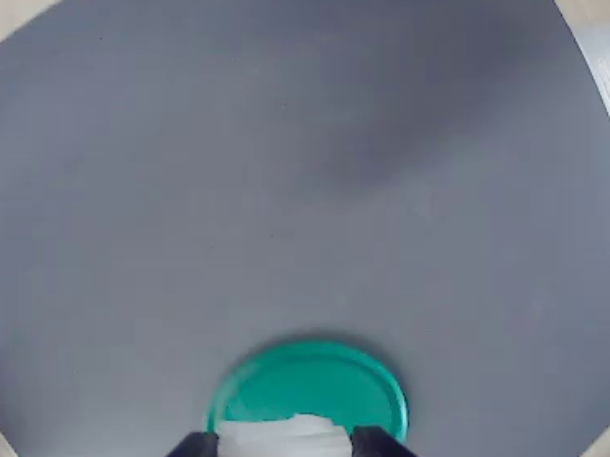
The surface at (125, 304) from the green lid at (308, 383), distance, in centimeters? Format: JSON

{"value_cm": 8.0}

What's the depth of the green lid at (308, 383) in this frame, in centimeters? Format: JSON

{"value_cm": 17.9}

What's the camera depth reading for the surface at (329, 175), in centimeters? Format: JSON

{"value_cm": 18.2}

